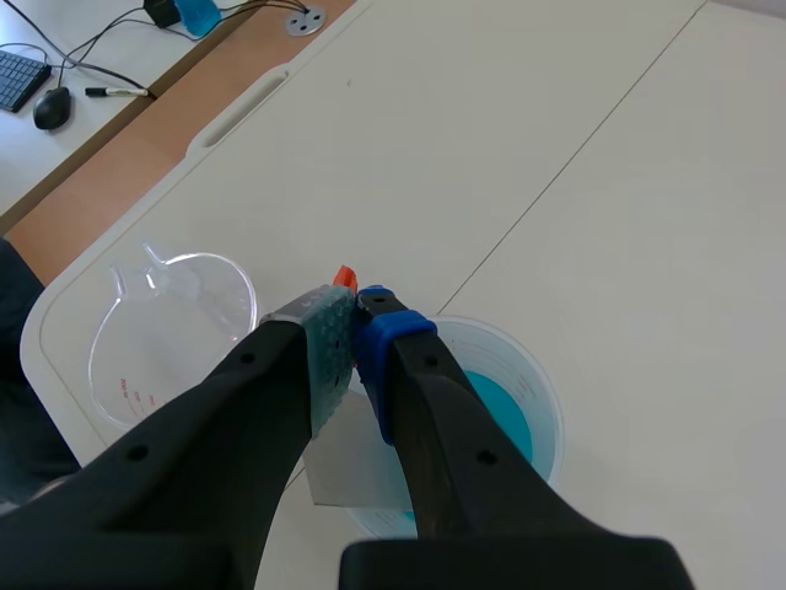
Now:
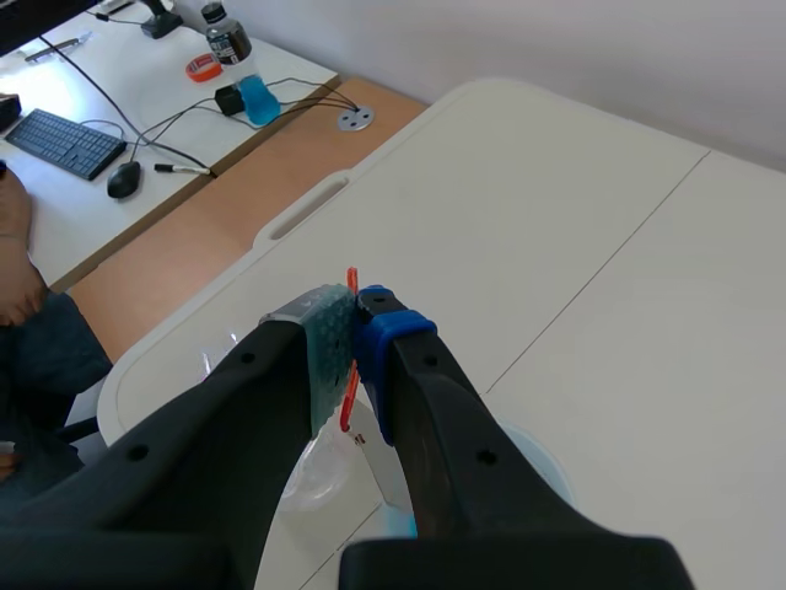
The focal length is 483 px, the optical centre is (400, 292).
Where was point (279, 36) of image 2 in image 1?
out of view
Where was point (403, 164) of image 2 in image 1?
[349, 48]
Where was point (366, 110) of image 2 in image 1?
[317, 10]
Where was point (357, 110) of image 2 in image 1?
[307, 11]
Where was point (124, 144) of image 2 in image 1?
[48, 68]
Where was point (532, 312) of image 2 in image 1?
[501, 202]
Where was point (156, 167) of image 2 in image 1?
[87, 92]
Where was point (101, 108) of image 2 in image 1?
[18, 30]
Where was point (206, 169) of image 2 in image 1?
[144, 89]
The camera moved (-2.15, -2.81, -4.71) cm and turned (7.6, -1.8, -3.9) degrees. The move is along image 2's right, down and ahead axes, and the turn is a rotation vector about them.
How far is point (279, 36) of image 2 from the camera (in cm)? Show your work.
Same point in image 1: out of view, so can't triangulate
Depth ≈ 113.3 cm
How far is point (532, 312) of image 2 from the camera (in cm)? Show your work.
Same point in image 1: (501, 202)
Lens distortion: small
With the camera's turn undone = (501, 202) rotated by (-7.6, 1.8, 3.9) degrees = (519, 274)
Shift in y = 274 − 312 = -38 px
Pixels from centre = 274 − 292 = -18 px
Depth = (focal length × move down − pixels from centre × move ahead) ÷ shift = (483 × (-2.81) − (-18) × (-4.71)) ÷ (-38) = (-1357.23 − 84.78) ÷ (-38) = -1442.01 ÷ (-38) = 37.9 cm
